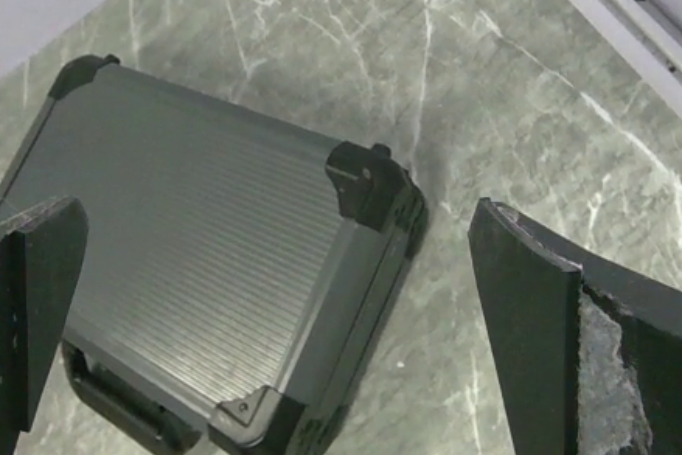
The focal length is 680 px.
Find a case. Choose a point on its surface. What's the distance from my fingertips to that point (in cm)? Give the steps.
Where the fingertips would meet: at (276, 213), depth ≈ 14.9 cm
Case: at (260, 218), depth ≈ 45.8 cm
Ahead = object depth - fingertip depth = 45.8 - 14.9 = 30.9 cm
Right of the fingertips ≈ -2.3 cm
Down from the fingertips ≈ 4.2 cm
Straight-line distance = sqrt(ahead^2 + right^2 + down^2) = sqrt(30.9^2 + (-2.3)^2 + 4.2^2) = 31.3 cm
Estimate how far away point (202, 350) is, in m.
0.439
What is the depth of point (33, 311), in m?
0.125
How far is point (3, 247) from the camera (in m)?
0.114
